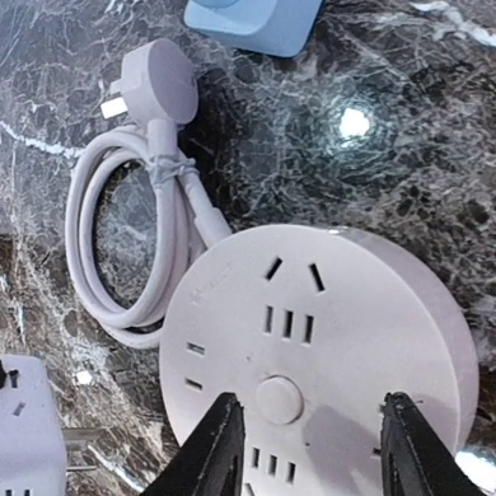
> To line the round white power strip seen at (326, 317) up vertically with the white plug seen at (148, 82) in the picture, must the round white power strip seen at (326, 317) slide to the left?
Yes.
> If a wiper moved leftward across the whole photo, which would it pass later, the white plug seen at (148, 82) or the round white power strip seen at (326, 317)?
The white plug.
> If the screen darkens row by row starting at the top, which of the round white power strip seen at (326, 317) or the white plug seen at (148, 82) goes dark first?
The white plug.
